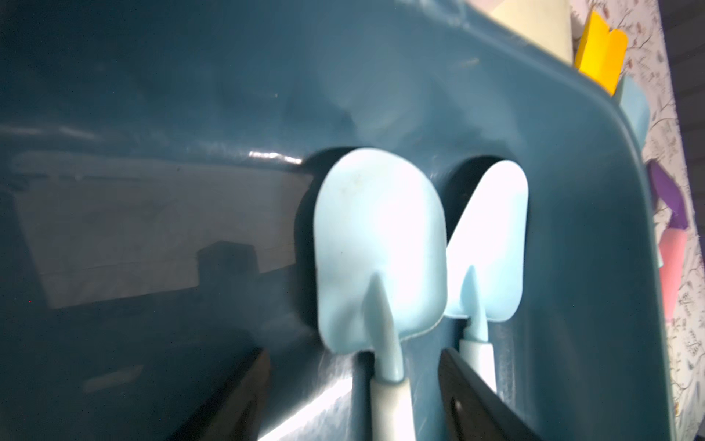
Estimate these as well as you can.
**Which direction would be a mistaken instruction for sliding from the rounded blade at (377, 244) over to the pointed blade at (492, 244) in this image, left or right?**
left

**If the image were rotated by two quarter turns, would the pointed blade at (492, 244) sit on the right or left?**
left

